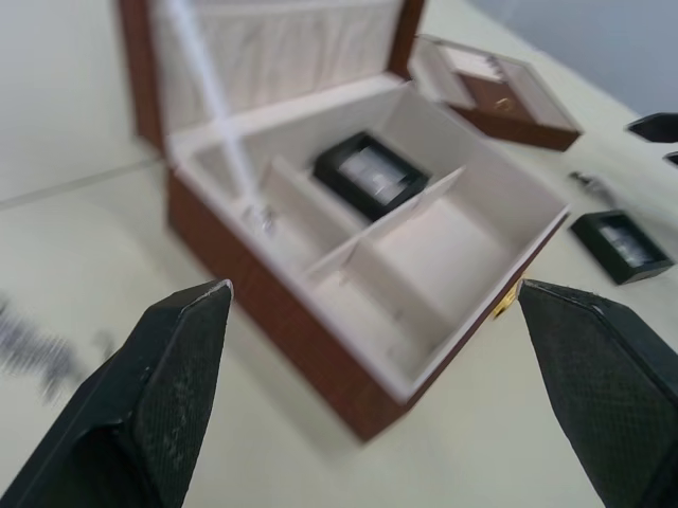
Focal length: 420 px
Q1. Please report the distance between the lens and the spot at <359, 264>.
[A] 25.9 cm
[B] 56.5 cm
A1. A

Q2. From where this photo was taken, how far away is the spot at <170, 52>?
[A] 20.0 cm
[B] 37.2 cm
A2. A

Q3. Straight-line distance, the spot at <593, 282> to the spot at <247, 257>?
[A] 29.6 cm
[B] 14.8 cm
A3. A

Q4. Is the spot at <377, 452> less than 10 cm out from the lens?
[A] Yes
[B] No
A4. B

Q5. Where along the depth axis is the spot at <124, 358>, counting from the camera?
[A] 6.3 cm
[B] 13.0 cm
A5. A

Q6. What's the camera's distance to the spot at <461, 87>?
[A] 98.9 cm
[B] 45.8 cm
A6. B

